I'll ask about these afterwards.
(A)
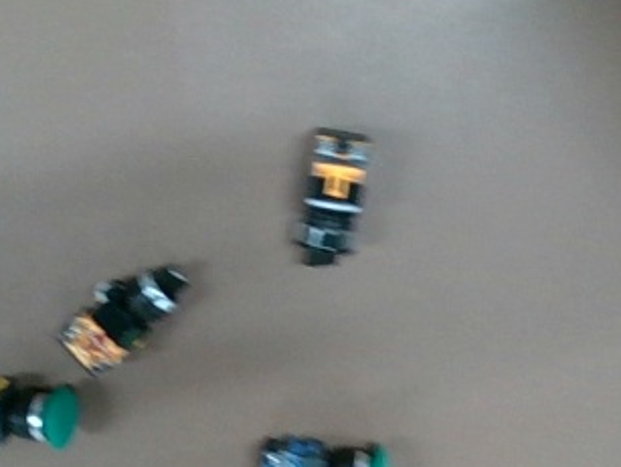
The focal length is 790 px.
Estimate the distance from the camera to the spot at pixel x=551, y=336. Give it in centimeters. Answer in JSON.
{"answer_cm": 48.3}

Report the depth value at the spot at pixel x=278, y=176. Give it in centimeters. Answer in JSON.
{"answer_cm": 46.6}

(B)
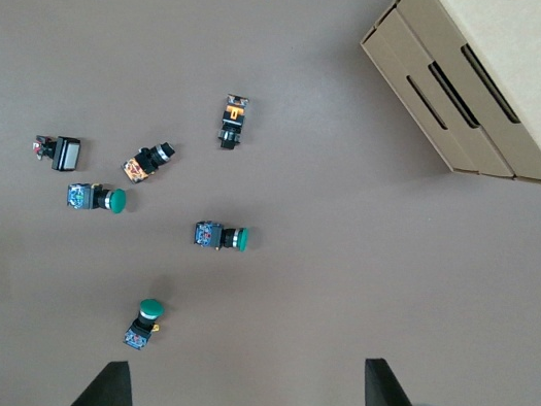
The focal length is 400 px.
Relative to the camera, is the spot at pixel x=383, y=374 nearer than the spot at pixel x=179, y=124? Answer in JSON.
{"answer": true}

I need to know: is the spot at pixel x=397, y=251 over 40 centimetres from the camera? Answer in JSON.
{"answer": true}

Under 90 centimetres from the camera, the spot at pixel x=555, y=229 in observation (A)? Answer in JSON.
{"answer": true}

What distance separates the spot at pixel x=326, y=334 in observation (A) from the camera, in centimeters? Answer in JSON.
{"answer_cm": 48.3}

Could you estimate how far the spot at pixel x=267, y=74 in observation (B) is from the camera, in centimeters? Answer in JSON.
{"answer_cm": 60.1}

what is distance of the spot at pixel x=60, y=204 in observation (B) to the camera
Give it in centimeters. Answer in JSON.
{"answer_cm": 63.1}

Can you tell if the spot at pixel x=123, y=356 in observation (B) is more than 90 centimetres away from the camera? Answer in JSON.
{"answer": false}

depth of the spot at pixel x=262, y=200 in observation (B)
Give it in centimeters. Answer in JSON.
{"answer_cm": 62.8}

